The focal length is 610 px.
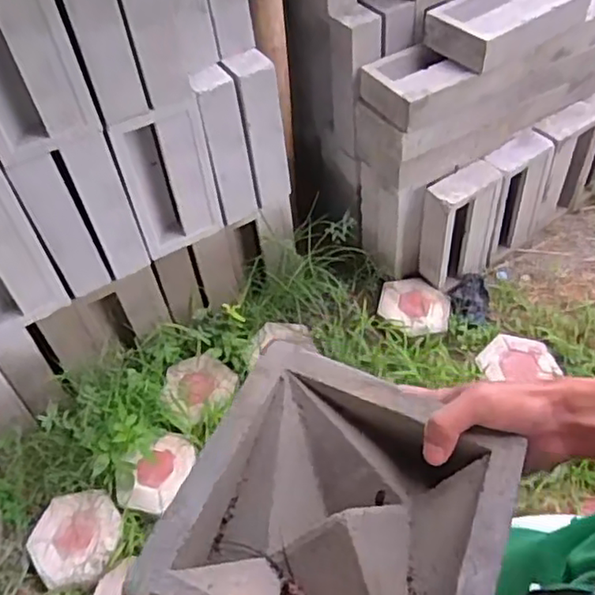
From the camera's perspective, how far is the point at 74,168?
1.222 meters

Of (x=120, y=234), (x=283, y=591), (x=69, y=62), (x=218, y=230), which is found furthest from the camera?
(x=218, y=230)

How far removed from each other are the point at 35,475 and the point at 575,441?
1.379 metres

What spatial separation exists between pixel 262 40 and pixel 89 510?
116.1 cm

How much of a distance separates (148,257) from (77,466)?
51.9 cm

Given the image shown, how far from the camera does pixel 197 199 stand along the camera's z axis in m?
1.459

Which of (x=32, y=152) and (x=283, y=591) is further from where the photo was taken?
(x=32, y=152)

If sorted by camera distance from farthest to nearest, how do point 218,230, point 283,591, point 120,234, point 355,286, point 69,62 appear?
point 355,286 > point 218,230 > point 120,234 > point 69,62 > point 283,591

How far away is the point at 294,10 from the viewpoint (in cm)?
139.5

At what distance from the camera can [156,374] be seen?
1585 millimetres

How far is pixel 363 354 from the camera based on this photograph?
5.502 ft

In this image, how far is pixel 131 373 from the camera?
60.98 inches

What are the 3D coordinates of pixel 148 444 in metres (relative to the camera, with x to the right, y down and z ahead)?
(-0.345, 0.331, 1.477)

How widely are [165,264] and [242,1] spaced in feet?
2.131

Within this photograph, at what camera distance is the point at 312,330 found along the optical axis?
67.58 inches

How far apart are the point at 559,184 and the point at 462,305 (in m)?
0.510

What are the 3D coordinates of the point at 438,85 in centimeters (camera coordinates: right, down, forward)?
(33.9, -51.1, 142.0)

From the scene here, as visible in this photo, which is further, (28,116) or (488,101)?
(488,101)

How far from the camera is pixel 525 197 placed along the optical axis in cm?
181.0

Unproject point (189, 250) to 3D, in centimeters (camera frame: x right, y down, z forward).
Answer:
(-27.3, -12.7, 154.3)

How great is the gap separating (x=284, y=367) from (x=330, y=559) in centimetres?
13.4

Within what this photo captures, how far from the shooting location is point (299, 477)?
0.472 metres

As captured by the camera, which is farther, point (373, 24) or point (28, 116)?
point (373, 24)
